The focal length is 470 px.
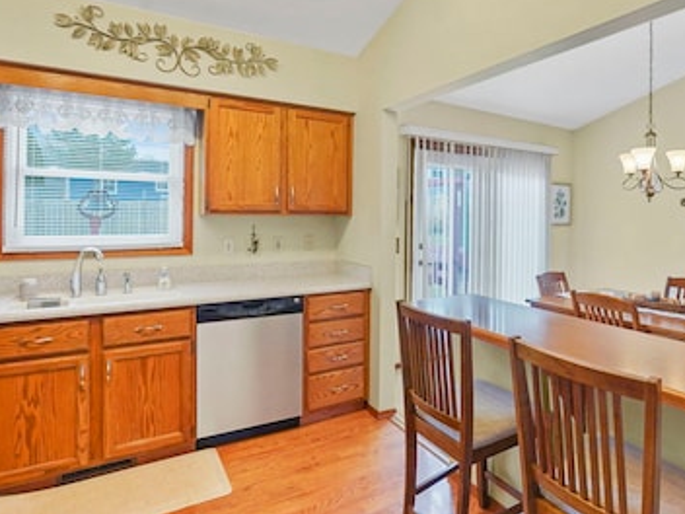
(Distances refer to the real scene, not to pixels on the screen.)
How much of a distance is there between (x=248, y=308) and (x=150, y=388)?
2.11ft

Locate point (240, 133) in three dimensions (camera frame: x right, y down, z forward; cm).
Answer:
(-65, -84, 325)

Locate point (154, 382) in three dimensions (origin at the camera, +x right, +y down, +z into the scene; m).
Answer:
(-0.99, 0.67, 2.89)

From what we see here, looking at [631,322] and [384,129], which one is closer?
[631,322]

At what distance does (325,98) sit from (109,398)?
227 cm

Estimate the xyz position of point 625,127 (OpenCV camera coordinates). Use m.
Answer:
(3.10, -1.41, 4.66)

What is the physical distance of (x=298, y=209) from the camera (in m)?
3.45

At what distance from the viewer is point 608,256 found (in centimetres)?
500

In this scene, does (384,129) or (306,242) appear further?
(306,242)

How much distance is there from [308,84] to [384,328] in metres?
1.81

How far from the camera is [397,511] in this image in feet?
7.69

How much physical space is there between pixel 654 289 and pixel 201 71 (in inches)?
183

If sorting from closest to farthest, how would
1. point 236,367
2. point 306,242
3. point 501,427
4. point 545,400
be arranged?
point 545,400 → point 501,427 → point 236,367 → point 306,242

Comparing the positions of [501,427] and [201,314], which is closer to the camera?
[501,427]

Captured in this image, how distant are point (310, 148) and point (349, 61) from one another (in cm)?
74

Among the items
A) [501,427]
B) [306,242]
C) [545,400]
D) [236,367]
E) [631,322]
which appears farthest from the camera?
[306,242]

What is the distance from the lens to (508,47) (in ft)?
6.75

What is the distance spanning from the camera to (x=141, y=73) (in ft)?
9.80

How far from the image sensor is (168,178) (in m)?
3.43

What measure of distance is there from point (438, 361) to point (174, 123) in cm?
244

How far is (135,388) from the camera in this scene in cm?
285

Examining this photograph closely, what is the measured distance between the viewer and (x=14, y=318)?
2.55 metres

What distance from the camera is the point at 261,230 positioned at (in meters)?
3.67
